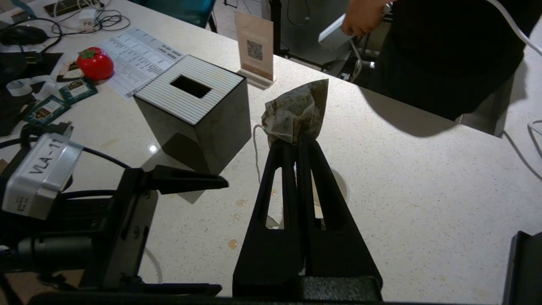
The longest measurement of the small sign stand located at (255, 28) is around 16 cm.
In camera coordinates, the small sign stand located at (255, 28) has a depth of 57 cm.
